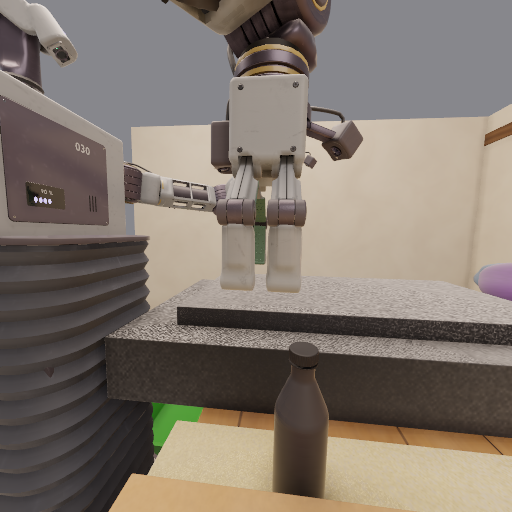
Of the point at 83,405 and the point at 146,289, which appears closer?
the point at 83,405

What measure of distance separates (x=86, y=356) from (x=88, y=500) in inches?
10.28

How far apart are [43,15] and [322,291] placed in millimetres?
808

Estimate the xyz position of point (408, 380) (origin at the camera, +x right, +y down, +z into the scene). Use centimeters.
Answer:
(24.5, 20.0, 35.8)

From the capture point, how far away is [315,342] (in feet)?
1.32

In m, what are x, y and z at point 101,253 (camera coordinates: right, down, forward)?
(-0.282, -0.005, 0.407)

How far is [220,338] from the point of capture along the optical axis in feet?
1.35

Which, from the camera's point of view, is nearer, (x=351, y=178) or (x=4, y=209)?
(x=4, y=209)

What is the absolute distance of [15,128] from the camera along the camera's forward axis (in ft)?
1.17

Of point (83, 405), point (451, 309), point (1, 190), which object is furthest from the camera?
point (451, 309)

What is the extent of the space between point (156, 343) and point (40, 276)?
200mm

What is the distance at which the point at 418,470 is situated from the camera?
0.29m

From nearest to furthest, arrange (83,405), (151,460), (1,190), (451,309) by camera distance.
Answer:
(1,190) < (83,405) < (451,309) < (151,460)

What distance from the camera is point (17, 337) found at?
12.56 inches

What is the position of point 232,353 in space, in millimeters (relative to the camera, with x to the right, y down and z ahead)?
(-40, 168, 384)

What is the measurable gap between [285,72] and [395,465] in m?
0.46

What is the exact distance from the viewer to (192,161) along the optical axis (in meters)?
1.81

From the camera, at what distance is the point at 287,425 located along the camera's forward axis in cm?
22.9

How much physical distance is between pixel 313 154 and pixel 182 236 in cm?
124.1

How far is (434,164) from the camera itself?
1.64 meters

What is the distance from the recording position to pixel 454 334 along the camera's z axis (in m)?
0.41

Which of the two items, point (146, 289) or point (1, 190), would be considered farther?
point (146, 289)

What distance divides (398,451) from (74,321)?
527 mm
